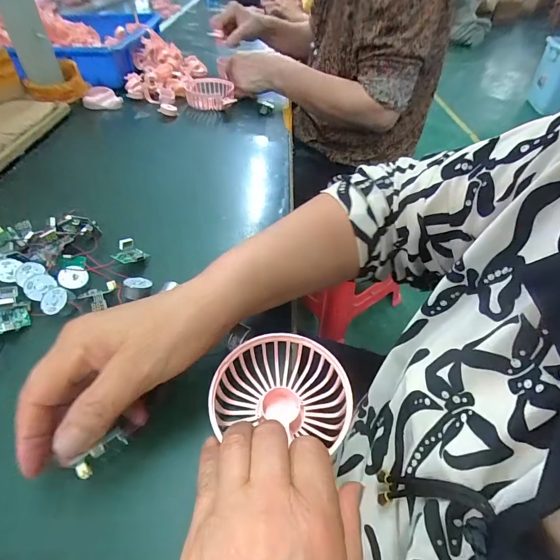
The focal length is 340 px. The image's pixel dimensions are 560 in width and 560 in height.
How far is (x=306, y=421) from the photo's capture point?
0.783ft

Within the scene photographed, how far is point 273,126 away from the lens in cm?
59.6

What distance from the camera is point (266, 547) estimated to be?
0.137 m

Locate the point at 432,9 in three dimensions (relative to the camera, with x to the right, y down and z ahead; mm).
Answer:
(230, -409, 517)

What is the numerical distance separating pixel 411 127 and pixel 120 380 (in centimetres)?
76.0

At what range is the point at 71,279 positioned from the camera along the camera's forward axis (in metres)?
0.305

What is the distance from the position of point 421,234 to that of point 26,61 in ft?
2.096

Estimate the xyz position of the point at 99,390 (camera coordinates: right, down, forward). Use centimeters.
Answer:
(-9.7, 5.9, 18.4)

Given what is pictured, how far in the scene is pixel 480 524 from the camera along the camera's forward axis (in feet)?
0.567

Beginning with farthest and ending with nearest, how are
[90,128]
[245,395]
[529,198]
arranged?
[90,128], [245,395], [529,198]

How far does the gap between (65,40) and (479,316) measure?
89.5cm

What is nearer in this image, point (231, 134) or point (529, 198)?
point (529, 198)

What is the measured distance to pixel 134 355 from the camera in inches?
7.41

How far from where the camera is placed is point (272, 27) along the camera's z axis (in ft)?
2.520

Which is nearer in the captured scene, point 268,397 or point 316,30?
point 268,397

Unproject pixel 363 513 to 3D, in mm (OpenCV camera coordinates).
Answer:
(67, 190, 278)

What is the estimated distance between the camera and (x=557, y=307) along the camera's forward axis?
16.2cm

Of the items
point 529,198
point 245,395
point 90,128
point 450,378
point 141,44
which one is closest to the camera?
point 529,198

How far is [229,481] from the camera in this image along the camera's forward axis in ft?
0.532

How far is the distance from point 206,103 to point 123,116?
0.144 meters

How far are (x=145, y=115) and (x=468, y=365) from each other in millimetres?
603

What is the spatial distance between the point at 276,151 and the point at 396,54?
245 millimetres

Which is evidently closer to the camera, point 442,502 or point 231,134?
point 442,502
